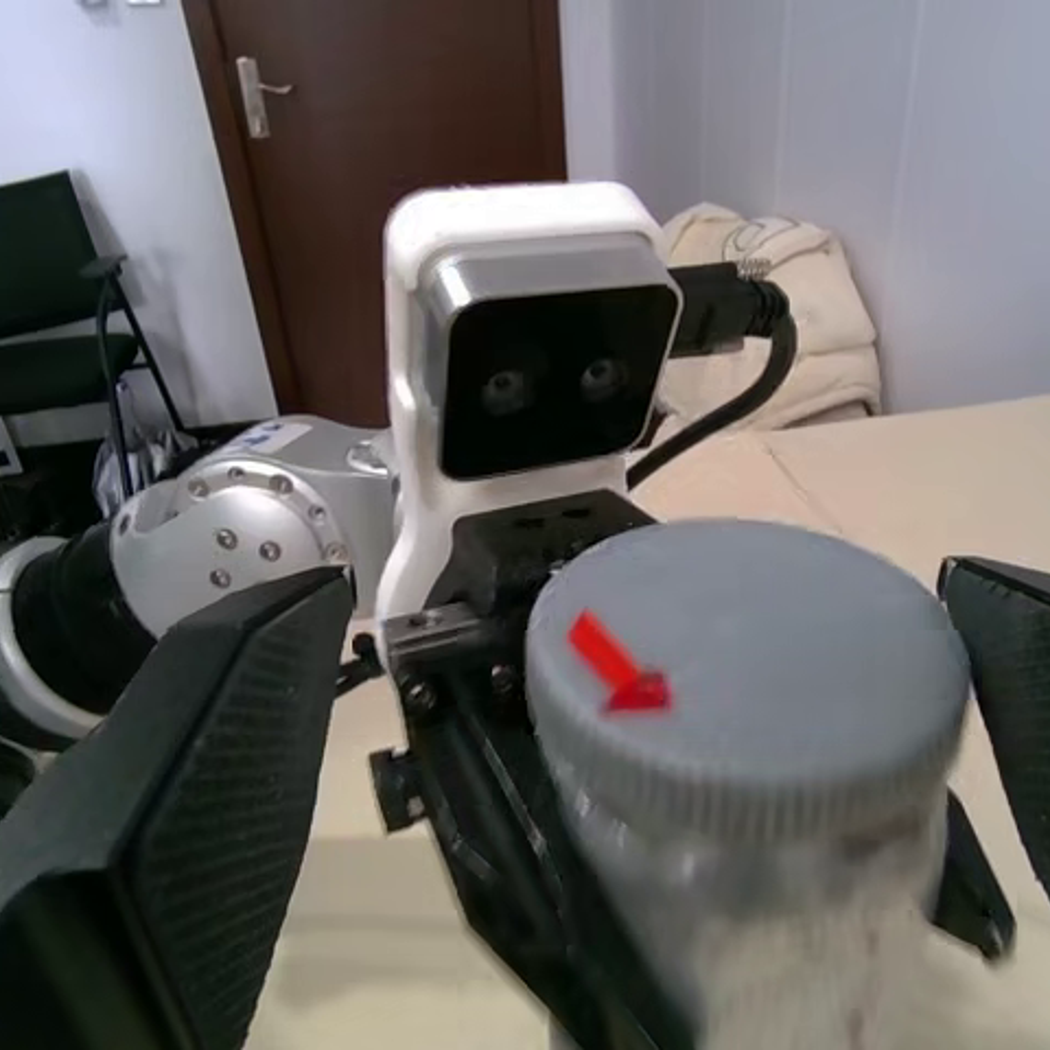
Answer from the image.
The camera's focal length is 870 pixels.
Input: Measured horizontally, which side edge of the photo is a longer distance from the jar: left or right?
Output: Left.
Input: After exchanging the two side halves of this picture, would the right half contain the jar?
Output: No.
